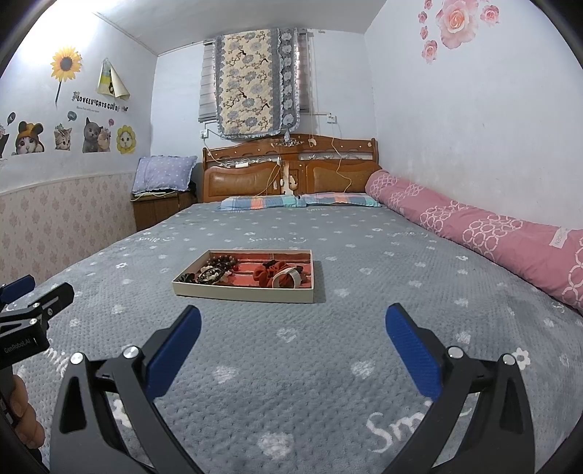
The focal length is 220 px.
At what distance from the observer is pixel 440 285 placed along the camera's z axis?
0.471 m

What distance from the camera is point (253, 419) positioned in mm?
196

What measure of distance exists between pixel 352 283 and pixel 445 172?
1072 millimetres

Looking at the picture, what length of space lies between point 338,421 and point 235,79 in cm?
258.2

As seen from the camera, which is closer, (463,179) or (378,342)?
(378,342)

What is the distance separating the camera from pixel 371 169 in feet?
6.692

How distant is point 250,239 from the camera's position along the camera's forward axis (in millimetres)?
931

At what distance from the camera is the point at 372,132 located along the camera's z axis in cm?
209.3

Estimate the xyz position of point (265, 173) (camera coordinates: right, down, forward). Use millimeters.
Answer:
(-255, -626, 2063)

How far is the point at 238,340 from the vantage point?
348 mm

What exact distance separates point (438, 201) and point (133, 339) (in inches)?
55.17

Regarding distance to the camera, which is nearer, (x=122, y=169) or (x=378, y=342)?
(x=378, y=342)

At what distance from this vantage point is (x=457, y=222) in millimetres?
784

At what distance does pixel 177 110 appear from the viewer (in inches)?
78.86

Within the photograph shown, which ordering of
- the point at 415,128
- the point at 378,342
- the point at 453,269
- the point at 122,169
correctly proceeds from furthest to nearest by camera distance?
the point at 122,169 > the point at 415,128 > the point at 453,269 > the point at 378,342

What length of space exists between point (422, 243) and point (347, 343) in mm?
631

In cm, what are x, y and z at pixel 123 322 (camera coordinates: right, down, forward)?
(-35.5, 17.4, 34.9)

